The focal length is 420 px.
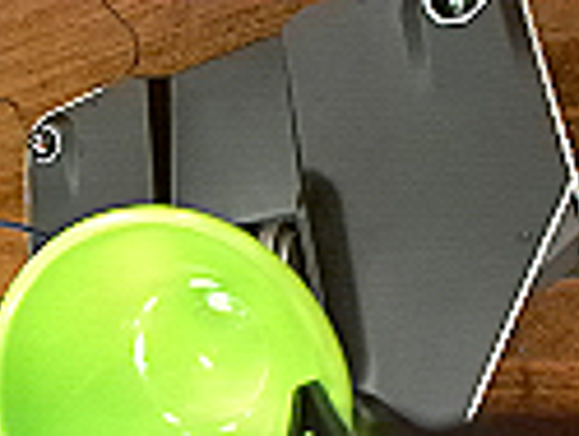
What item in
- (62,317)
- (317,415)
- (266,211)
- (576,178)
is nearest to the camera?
(317,415)

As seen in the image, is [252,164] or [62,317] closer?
[62,317]

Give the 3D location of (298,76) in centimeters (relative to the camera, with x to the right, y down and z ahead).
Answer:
(1.0, -15.3, 45.2)

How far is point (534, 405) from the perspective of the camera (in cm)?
61.4

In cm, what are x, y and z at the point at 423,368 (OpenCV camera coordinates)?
(11.4, 12.9, 36.5)

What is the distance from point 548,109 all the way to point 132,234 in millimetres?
369

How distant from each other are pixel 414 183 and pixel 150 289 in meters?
0.300

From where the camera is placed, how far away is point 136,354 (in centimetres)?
15.6

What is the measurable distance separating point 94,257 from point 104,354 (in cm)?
3.9

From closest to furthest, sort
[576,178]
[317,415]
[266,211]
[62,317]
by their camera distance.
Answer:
[317,415] < [62,317] < [576,178] < [266,211]

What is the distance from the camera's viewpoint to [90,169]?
0.551m

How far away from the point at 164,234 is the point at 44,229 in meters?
0.533

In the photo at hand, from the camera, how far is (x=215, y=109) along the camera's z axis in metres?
0.538

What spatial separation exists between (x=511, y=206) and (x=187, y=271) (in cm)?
31.1

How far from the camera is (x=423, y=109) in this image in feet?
1.321

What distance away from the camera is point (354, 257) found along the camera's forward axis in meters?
0.397

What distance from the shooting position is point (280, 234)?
0.366m

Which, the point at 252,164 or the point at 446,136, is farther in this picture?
the point at 252,164

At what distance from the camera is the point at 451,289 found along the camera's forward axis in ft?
1.205

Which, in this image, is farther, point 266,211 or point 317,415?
point 266,211

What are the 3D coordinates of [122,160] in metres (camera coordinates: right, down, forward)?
(-0.216, -0.075, 0.532)

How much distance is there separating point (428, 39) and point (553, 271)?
9.79 inches

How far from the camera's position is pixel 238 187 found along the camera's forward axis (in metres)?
0.499
